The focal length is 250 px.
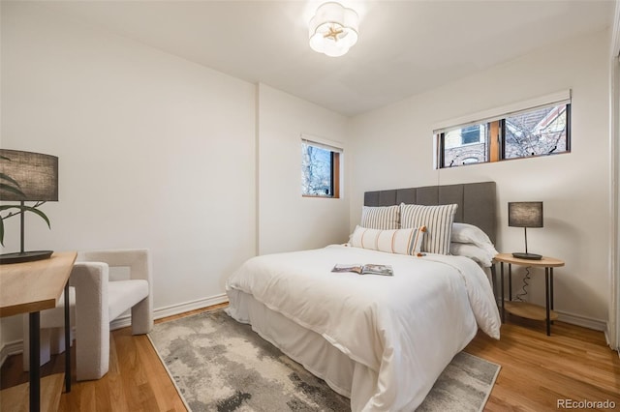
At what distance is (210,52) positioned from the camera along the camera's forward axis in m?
2.52

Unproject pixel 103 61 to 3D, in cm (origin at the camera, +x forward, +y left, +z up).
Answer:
(219, 179, 125)

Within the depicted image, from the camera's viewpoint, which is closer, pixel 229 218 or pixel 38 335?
pixel 38 335

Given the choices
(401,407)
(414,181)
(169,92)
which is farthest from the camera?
(414,181)

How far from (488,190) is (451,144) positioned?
0.78m

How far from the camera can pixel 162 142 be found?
2469 mm

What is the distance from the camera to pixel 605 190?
2.12m

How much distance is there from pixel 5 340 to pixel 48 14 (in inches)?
96.3

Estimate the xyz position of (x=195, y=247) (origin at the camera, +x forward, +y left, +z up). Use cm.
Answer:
(266, 121, -43)

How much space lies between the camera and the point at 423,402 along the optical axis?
4.35 feet

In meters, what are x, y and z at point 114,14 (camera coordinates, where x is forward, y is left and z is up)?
(2.02, 1.56, 1.54)

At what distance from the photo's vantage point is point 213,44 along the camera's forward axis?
7.86 feet

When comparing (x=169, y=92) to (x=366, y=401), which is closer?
(x=366, y=401)

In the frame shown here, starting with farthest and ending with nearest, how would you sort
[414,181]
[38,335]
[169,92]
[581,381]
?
[414,181]
[169,92]
[581,381]
[38,335]

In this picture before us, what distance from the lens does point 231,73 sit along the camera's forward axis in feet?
9.45

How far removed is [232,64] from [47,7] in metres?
1.42

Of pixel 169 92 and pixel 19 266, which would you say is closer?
pixel 19 266

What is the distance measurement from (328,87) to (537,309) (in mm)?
3164

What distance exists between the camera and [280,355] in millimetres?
1767

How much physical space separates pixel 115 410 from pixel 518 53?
13.5ft

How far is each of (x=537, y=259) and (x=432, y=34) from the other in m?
2.14

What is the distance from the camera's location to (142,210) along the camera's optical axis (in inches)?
92.7

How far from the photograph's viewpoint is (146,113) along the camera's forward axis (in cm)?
239
